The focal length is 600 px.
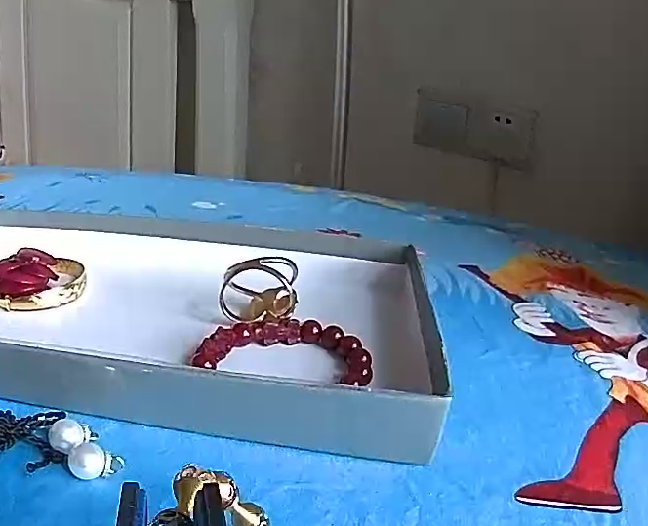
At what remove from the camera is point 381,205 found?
0.589 m

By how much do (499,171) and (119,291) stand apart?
0.686m

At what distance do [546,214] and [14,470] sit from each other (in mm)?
835

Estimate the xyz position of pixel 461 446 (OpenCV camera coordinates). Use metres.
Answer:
(0.062, 0.075, 0.247)

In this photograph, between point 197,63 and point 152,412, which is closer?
point 152,412

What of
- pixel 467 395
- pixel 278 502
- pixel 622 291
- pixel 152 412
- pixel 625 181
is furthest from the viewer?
pixel 625 181

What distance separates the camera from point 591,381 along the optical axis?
0.318 m

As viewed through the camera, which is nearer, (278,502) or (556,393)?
(278,502)

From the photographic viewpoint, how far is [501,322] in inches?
14.70

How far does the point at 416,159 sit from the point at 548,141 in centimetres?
20.9

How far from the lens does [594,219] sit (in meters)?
0.852

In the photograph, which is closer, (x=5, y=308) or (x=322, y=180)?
(x=5, y=308)

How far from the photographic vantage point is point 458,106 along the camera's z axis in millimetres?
871

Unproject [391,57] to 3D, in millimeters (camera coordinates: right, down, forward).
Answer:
(115, -310, 878)

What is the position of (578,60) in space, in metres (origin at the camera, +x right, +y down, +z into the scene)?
(0.384, -0.299, 0.795)

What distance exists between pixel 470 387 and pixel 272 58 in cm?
75.7

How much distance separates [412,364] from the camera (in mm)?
290

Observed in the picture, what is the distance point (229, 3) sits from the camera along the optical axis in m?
0.852

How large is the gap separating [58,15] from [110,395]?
3.193 feet

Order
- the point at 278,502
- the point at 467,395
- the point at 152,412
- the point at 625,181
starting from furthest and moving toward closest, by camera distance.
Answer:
the point at 625,181 → the point at 467,395 → the point at 152,412 → the point at 278,502

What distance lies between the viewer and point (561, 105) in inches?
32.43

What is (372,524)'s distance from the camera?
0.198m

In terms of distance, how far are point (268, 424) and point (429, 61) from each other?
758 mm
